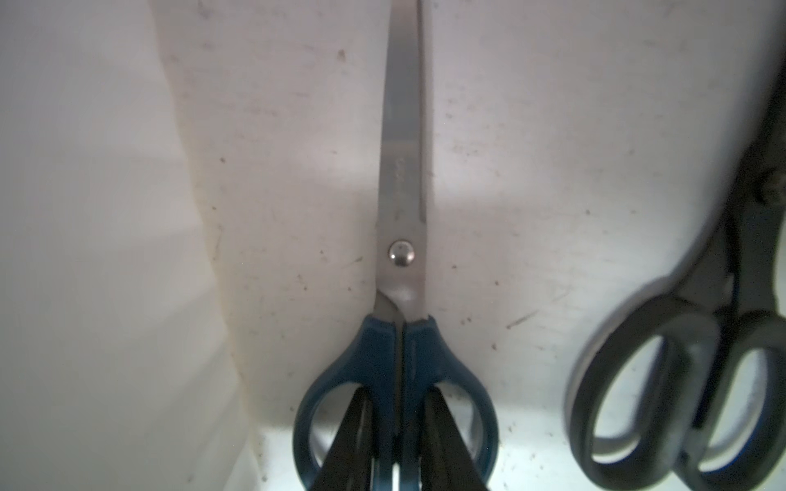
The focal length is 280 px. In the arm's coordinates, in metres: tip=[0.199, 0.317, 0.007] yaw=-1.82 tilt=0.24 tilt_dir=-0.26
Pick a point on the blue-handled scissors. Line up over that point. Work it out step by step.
Blue-handled scissors: pixel (397, 362)
Going straight down, the gripper lands at: (393, 401)
Offset right in the image ≈ 0.001 m
Offset up in the image ≈ 0.020 m
Image right, in the arm's axes = (cos(yaw), sin(yaw)) = (cos(-1.82), sin(-1.82)) = (-0.247, -0.969)
Image up, in the arm's axes = (-sin(yaw), cos(yaw)) = (0.969, -0.247)
Move = offset right * image right + offset up * image up = 0.001 * (-0.247, -0.969) + 0.020 * (0.969, -0.247) = (0.019, -0.006) m
Target = tip + move = (0.199, 0.317) + (0.019, -0.006) = (0.218, 0.311) m
Length of the move = sqrt(0.019^2 + (-0.006)^2) = 0.01992 m
Lined up already (within 0.02 m)? 0.01992 < 0.02, so yes
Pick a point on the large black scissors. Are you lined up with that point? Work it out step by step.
Large black scissors: pixel (713, 321)
Going straight down, the gripper lands at: (393, 401)
Offset right in the image ≈ 0.096 m
Offset up in the image ≈ 0.032 m
Image right, in the arm's axes = (cos(yaw), sin(yaw)) = (cos(-1.82), sin(-1.82)) = (-0.247, -0.969)
Image up, in the arm's axes = (-sin(yaw), cos(yaw)) = (0.969, -0.247)
Move = offset right * image right + offset up * image up = 0.096 * (-0.247, -0.969) + 0.032 * (0.969, -0.247) = (0.007, -0.101) m
Target = tip + move = (0.199, 0.317) + (0.007, -0.101) = (0.206, 0.216) m
Length of the move = sqrt(0.007^2 + (-0.101)^2) = 0.101 m
Lined up (within 0.02 m)? 0.101 >= 0.02, so no
